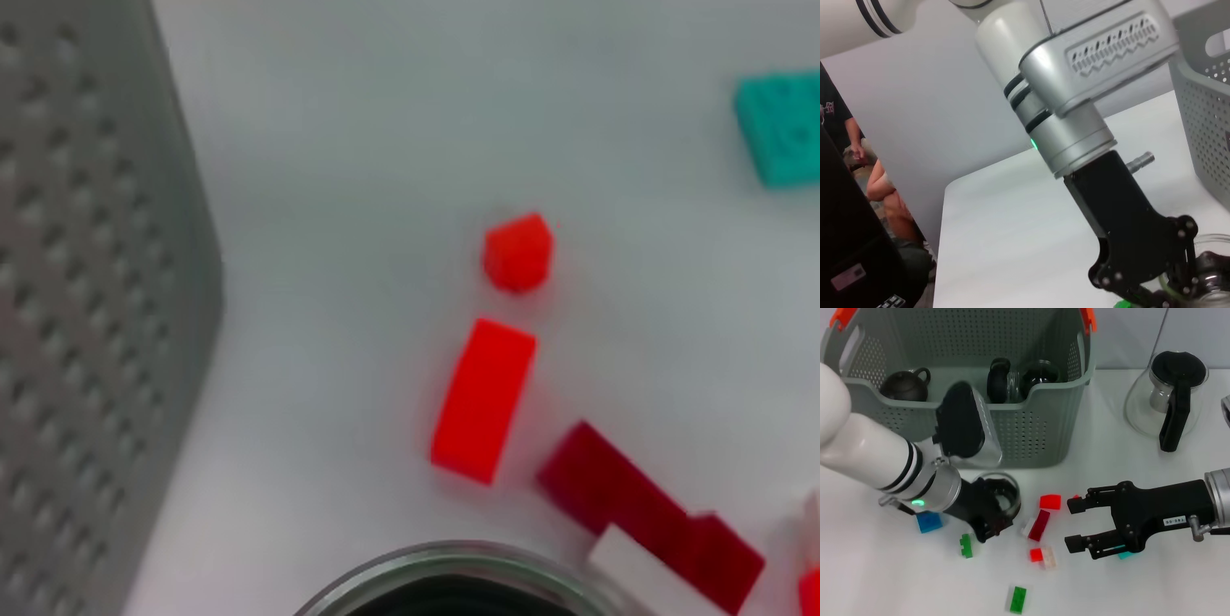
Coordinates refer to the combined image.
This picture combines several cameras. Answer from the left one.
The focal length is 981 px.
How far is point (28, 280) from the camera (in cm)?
14.3
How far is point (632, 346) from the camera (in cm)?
25.0
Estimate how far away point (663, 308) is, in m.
0.256
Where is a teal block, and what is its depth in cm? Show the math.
Location: (807, 126)
Endpoints: (801, 71), (816, 184)
Size in pixels = √((816 − 801)² + (184 − 71)²) = 114 px
Real size ≈ 3.4 cm
Depth = focal length × real size / size in pixels = 981 × 3.4 / 114 = 29.3 cm
